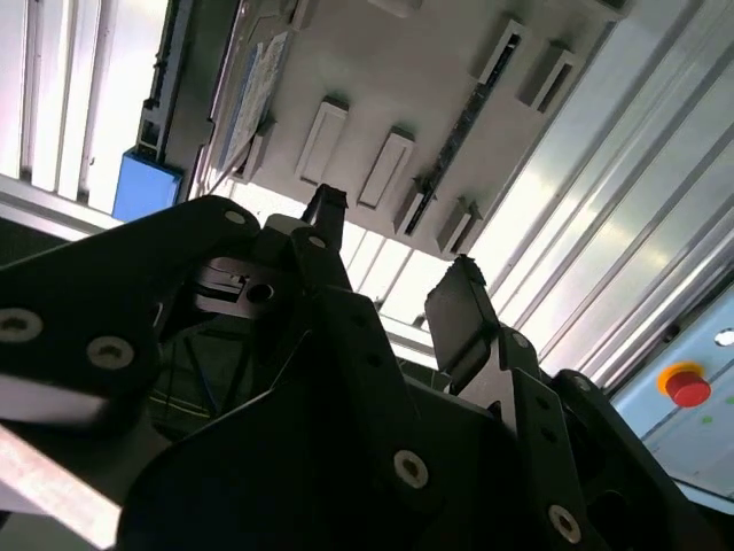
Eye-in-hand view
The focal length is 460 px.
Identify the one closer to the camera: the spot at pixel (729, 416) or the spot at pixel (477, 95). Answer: the spot at pixel (477, 95)
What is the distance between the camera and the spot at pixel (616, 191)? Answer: approximately 32.8 centimeters
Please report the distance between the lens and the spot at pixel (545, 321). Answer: approximately 39.0 centimeters
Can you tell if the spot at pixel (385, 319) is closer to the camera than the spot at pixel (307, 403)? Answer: no
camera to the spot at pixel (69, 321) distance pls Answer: approximately 6.3 centimeters
